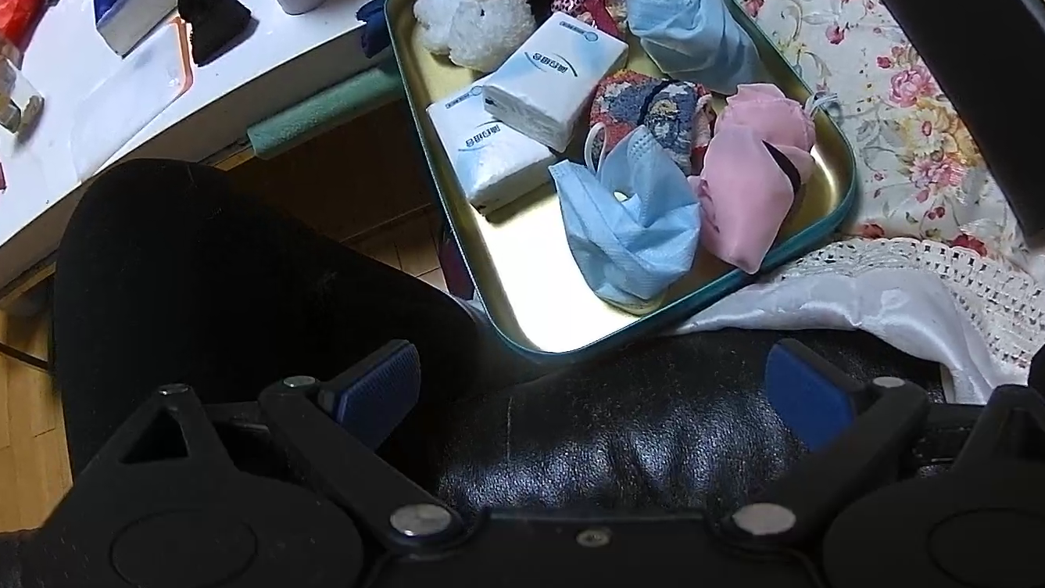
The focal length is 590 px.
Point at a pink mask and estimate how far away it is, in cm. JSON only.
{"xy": [746, 178], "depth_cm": 24.2}
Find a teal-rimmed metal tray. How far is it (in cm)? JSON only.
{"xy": [544, 281], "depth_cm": 29.7}
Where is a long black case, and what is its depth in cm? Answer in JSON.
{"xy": [1005, 61], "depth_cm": 20.9}
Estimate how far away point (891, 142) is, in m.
0.267
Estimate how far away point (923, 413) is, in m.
0.082
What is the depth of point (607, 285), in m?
0.274
